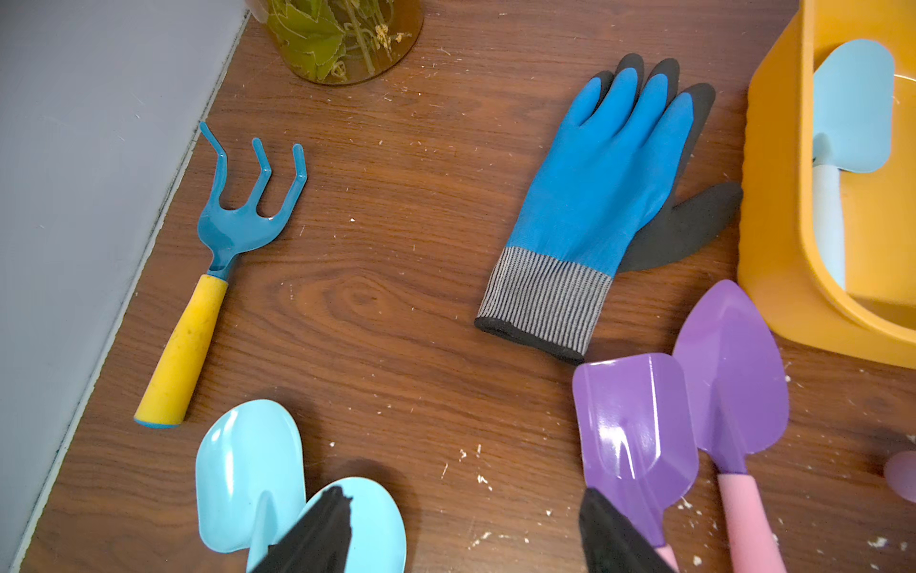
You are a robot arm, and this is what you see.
<question>how much further does the gripper need to advance to be level with the purple shovel near (640, 462)
[A] 122 millimeters [B] 73 millimeters [C] 44 millimeters</question>
<answer>B</answer>
<question>For the fingers to point straight at the blue glove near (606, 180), how much horizontal and vertical travel is needed?
[A] 110 millimeters to the right / 59 millimeters up [B] 110 millimeters to the left / 59 millimeters down [C] 110 millimeters to the right / 59 millimeters down [D] 110 millimeters to the left / 59 millimeters up</question>
<answer>A</answer>
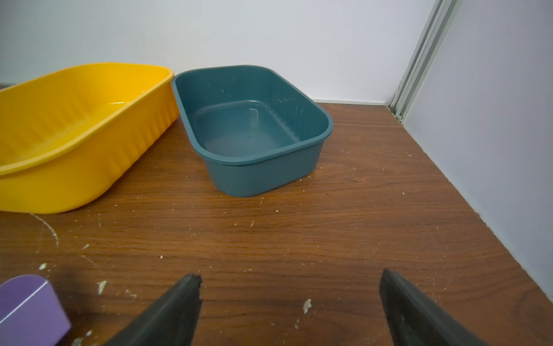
<question>how much further does the gripper need to advance to be level with the dark teal storage box near (258, 129)
[A] 420 millimeters [B] 267 millimeters</question>
<answer>B</answer>
<question>For the fingers to point straight at the yellow box near (83, 118), how much horizontal and vertical travel is needed?
[A] 324 millimeters to the left / 23 millimeters up [B] 324 millimeters to the left / 23 millimeters down [C] 324 millimeters to the right / 23 millimeters up [D] 324 millimeters to the right / 23 millimeters down</question>
<answer>A</answer>
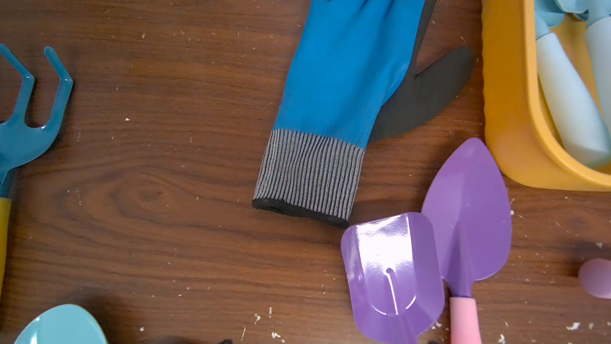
<question>how much further does the gripper need to advance to be level with the yellow box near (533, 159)
[A] 61 millimeters [B] 91 millimeters [C] 41 millimeters [D] 28 millimeters</question>
<answer>B</answer>
<question>For the fingers to point straight at the blue glove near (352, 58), how much horizontal and vertical travel is needed?
[A] 21 millimeters to the left / 92 millimeters up [B] 21 millimeters to the right / 92 millimeters down [C] 21 millimeters to the left / 92 millimeters down [D] 21 millimeters to the right / 92 millimeters up</question>
<answer>D</answer>
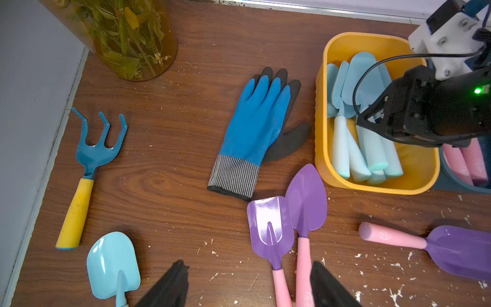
<question>how much further does the gripper need to advance to be level with the yellow box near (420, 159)
[A] 179 millimeters [B] 251 millimeters [C] 128 millimeters [D] 351 millimeters</question>
<answer>A</answer>
